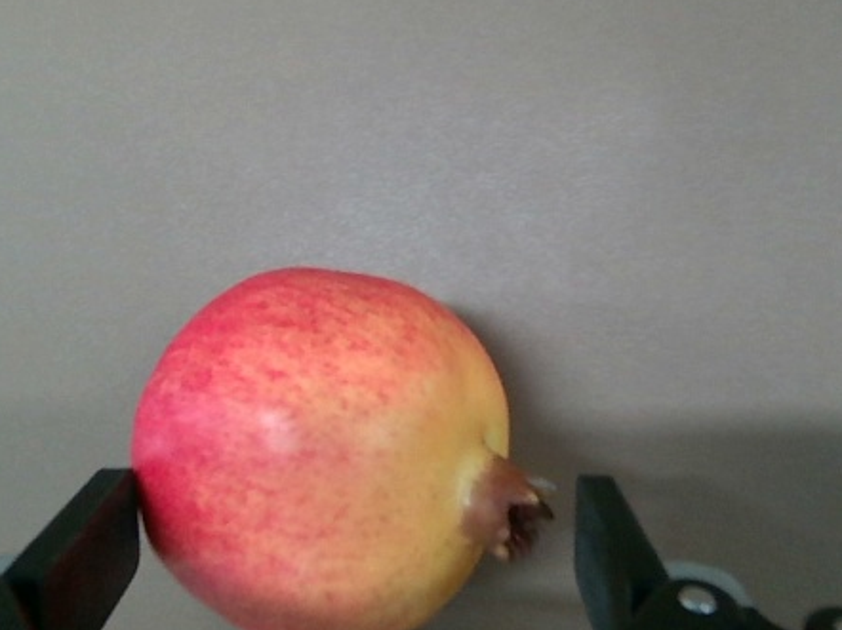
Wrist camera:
Input: Sideways and up-down adjustment to point the claw at the pomegranate at (x=330, y=484)? (Unit: millimetres)
Output: 4 mm to the left; 18 mm up.
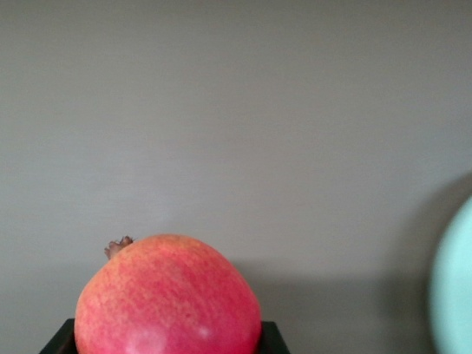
Input: Sideways and up-down adjustment to point the claw at the green plate at (x=451, y=272)? (Unit: millimetres)
Output: 198 mm to the right; 4 mm up.
